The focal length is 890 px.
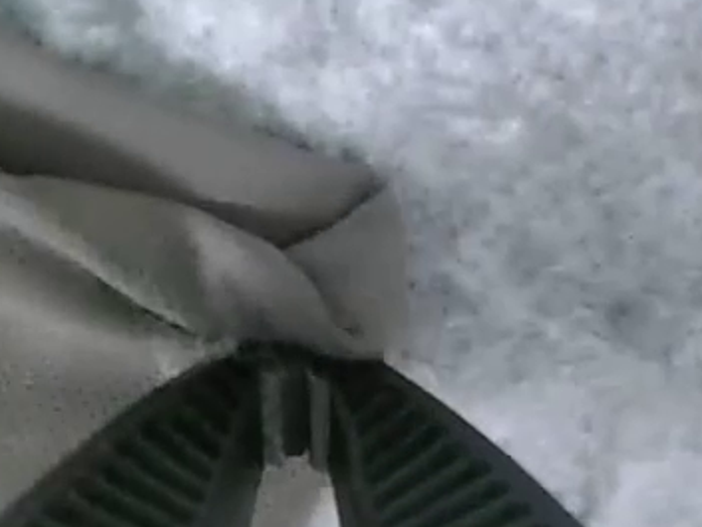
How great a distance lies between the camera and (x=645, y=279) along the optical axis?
11.8 centimetres

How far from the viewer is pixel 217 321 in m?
0.122

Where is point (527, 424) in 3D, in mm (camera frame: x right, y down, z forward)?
(25, 23, 130)

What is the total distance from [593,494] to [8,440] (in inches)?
3.46

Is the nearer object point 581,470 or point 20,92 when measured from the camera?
point 20,92

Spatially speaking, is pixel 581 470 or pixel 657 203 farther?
pixel 581 470

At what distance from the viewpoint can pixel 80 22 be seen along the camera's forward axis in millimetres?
104

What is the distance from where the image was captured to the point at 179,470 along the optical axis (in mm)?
101

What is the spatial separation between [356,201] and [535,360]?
0.114 feet

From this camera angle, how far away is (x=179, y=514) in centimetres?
9.5

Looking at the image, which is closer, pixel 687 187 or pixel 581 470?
pixel 687 187

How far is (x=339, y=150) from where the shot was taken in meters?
0.111

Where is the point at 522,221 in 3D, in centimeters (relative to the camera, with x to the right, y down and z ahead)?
(2.2, -0.5, 11.4)

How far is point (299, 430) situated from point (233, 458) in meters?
0.018

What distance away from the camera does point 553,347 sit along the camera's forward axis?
0.406 ft

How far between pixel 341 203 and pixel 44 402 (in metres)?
0.056

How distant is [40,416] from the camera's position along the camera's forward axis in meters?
0.136

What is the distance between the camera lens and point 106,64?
4.20 inches

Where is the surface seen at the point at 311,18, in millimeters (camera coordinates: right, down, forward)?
(-5, -28, 102)

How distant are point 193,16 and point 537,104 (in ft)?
0.138

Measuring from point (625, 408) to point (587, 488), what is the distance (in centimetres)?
1.5
